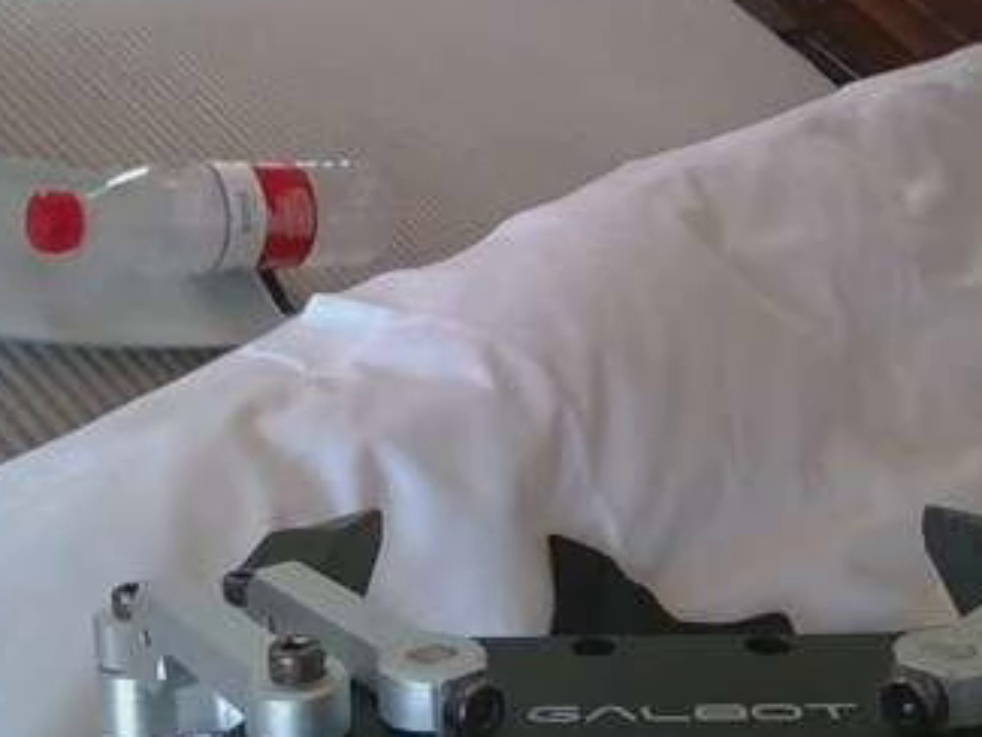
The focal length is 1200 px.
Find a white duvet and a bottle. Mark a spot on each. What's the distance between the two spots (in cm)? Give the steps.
White duvet: at (817, 321), depth ≈ 63.1 cm
Bottle: at (213, 215), depth ≈ 64.4 cm
Offset in the image plane ≈ 32.9 cm
Depth offset = 64.4 - 63.1 = 1.3 cm
Total distance = √(offset in the image plane² + depth offset²) = √(32.9² + 1.3²) = 32.9 cm
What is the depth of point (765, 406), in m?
0.535
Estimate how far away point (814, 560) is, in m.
0.498
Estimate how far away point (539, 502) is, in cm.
39.4
